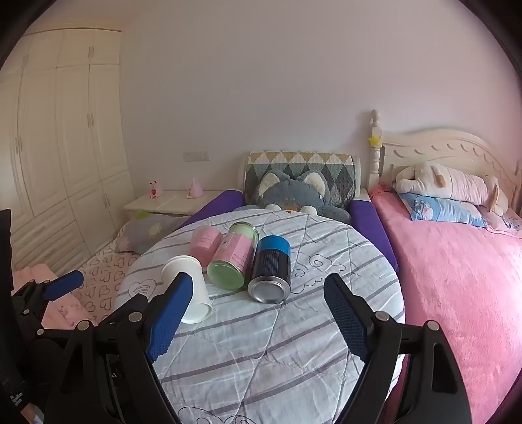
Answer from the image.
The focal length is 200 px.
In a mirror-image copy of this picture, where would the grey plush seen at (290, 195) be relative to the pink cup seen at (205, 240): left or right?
left
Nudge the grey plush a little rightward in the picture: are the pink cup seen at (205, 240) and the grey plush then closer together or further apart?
further apart
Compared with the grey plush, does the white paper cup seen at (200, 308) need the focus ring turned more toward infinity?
no
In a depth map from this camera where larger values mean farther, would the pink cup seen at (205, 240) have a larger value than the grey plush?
no
